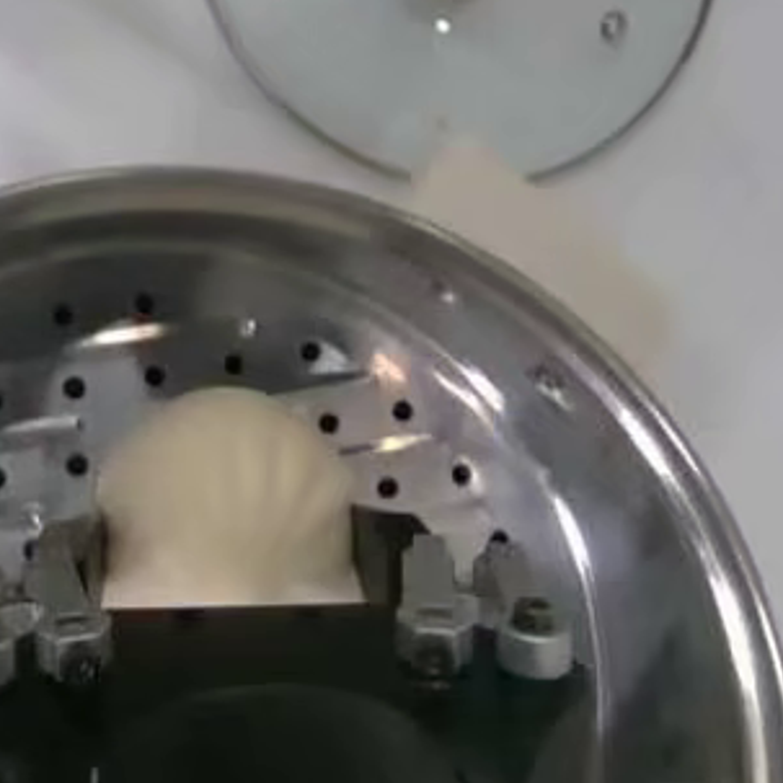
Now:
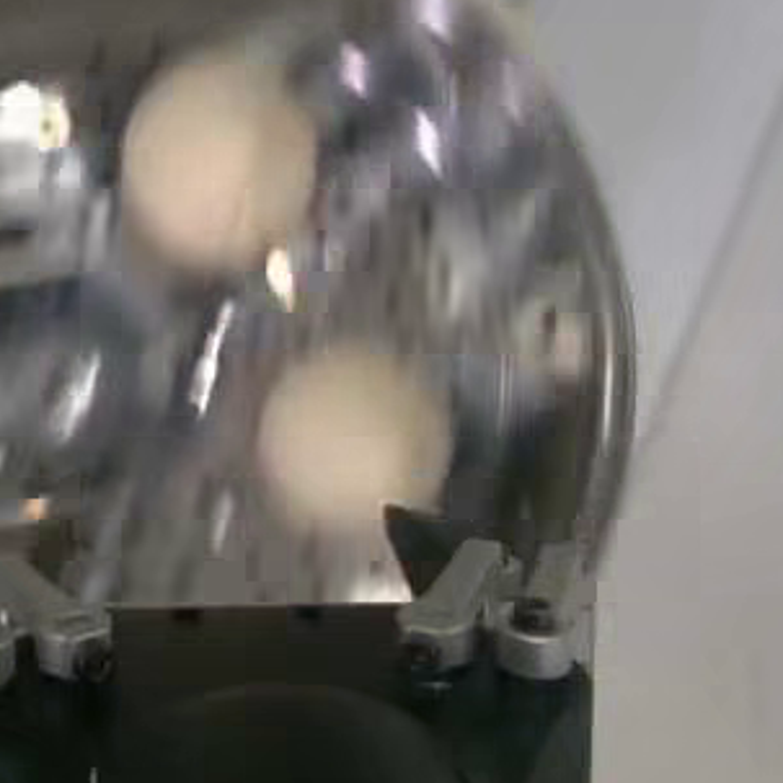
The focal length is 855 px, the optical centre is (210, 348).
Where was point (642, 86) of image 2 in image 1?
out of view
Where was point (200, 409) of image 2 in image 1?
hidden
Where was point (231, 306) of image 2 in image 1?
hidden
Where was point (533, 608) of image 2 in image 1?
on the gripper
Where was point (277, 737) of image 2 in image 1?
on the gripper
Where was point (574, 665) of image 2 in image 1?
on the gripper
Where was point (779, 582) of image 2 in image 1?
out of view
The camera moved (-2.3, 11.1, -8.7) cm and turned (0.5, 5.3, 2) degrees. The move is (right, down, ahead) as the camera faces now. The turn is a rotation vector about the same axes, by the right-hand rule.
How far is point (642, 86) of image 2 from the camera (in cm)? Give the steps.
Same point in image 1: out of view, so can't triangulate
Estimated depth ≈ 57.2 cm
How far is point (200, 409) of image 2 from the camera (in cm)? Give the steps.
Same point in image 1: hidden, so can't triangulate
Estimated depth ≈ 33.5 cm
